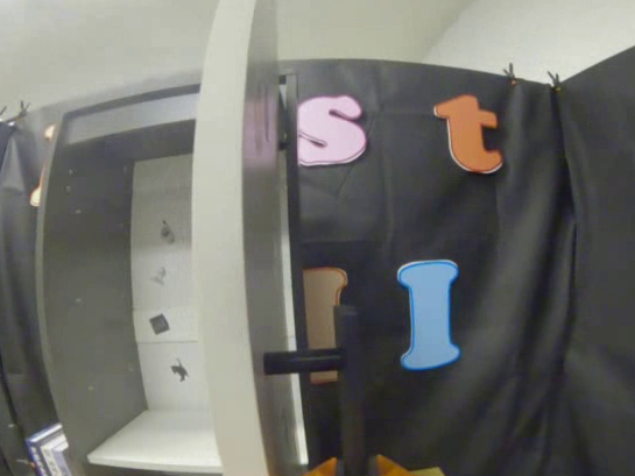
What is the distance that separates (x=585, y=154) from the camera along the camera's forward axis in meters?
0.87

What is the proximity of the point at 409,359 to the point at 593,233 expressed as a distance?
63.6 centimetres

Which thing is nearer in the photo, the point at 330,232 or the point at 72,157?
the point at 72,157

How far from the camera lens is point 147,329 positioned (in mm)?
733

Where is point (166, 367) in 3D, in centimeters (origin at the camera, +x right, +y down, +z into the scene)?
(-32.6, 29.4, 71.6)

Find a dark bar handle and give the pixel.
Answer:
(347, 381)

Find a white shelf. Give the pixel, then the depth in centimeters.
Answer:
(161, 443), 50.0 centimeters

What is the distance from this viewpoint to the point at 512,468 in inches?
32.24

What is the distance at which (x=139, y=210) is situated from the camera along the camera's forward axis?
2.598 ft

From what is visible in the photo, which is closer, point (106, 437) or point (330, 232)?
point (106, 437)

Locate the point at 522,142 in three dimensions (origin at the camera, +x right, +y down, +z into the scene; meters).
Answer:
(0.567, -0.344, 0.960)

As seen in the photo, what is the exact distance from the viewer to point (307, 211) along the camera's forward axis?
914 millimetres

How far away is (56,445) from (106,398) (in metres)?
0.28

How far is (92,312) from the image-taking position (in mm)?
571

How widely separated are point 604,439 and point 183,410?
40.96 inches

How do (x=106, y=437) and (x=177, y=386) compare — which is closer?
(x=106, y=437)

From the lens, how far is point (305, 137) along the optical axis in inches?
37.05

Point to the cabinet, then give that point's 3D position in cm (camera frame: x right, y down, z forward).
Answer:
[91, 345], at (-39.0, 18.3, 54.4)

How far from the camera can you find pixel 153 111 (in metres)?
0.52

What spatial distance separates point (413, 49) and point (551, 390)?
273.8 cm
